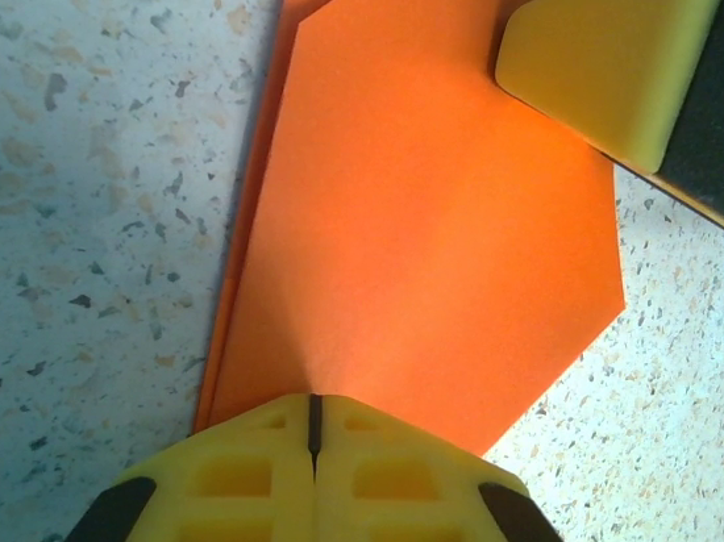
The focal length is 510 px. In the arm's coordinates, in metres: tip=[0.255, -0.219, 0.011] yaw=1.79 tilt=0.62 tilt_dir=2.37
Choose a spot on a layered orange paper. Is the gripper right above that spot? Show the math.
Layered orange paper: at (421, 272)
Where the gripper would land: (307, 416)
Offset right in the picture ≈ 0.025 m
Offset up in the picture ≈ 0.025 m
Picture right, in the arm's axes = (cos(yaw), sin(yaw)) = (cos(1.79), sin(1.79)) = (-0.217, 0.976)
Picture up, in the arm's axes = (-sin(yaw), cos(yaw)) = (-0.976, -0.217)
Move = offset right × picture right + offset up × picture up = 0.025 × (-0.217, 0.976) + 0.025 × (-0.976, -0.217) = (-0.030, 0.019) m
Target = tip + move = (0.255, -0.219) + (-0.030, 0.019) = (0.225, -0.200) m
Length of the move = √((-0.030)² + 0.019²) = 0.036 m
Lined up (within 0.02 m)? 0.036 ≥ 0.02, so no
